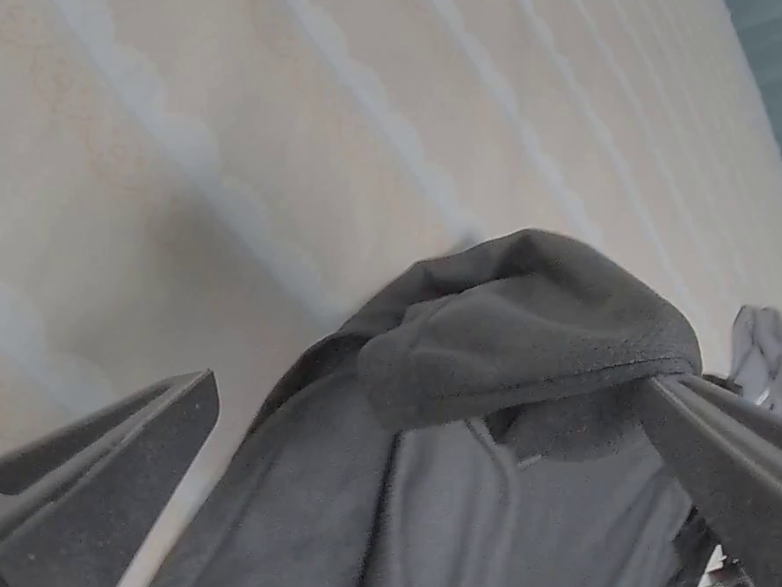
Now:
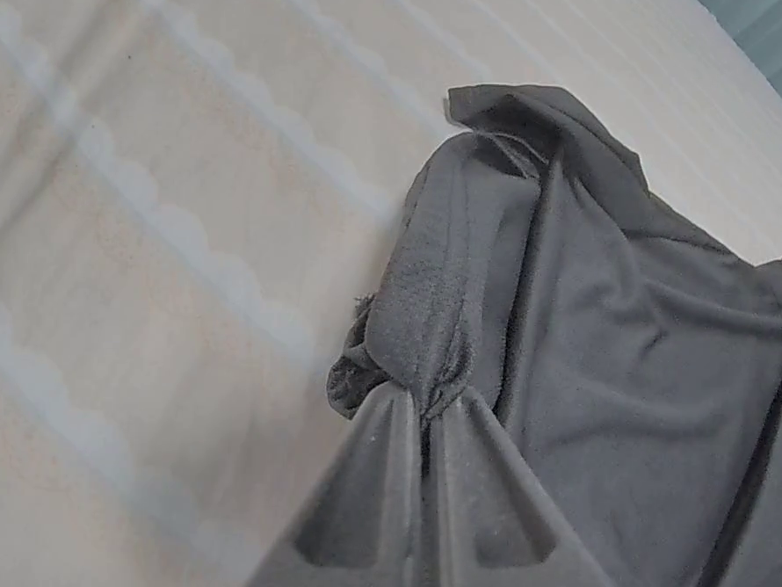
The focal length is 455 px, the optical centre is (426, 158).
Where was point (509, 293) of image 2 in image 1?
[340, 562]
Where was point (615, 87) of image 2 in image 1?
[603, 143]
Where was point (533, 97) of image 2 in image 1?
[454, 287]
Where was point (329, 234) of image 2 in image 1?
hidden
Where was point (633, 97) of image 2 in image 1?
[622, 157]
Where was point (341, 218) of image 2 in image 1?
hidden
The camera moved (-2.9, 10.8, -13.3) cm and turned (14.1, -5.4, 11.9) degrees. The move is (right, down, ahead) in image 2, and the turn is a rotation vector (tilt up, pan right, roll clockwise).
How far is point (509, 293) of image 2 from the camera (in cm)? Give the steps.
Match in image 1: (340, 562)
Lens distortion: too large to triangulate
Depth by eye ≈ 22.4 cm
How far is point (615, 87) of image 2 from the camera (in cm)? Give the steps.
Match in image 1: (603, 143)
Lens distortion: too large to triangulate
Depth by eye ≈ 43.7 cm
